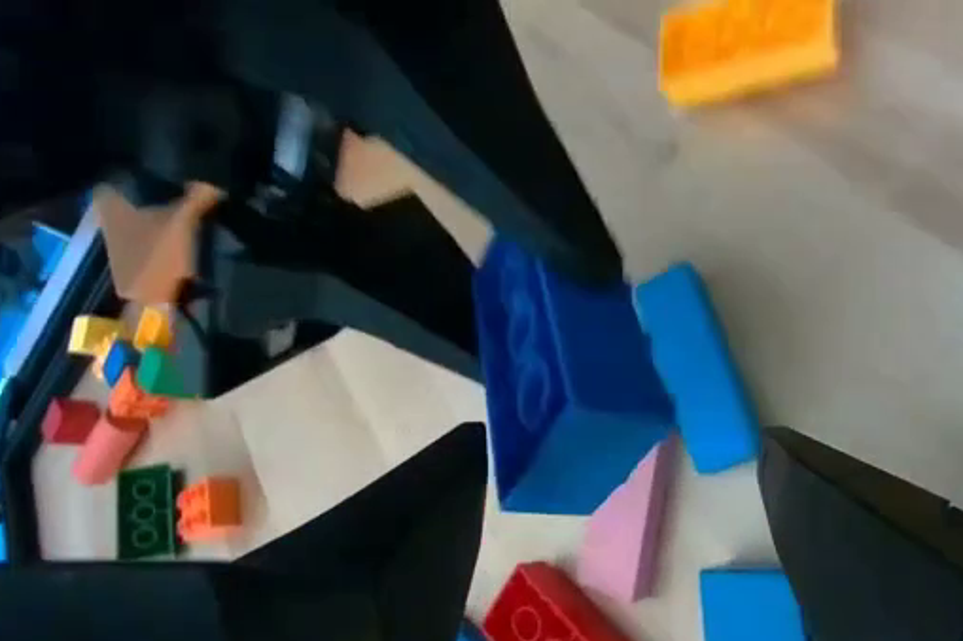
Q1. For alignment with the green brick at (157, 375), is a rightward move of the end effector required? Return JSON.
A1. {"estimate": false}

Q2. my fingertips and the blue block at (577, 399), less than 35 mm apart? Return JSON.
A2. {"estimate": true}

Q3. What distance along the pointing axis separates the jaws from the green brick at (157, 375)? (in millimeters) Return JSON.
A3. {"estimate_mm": 289}

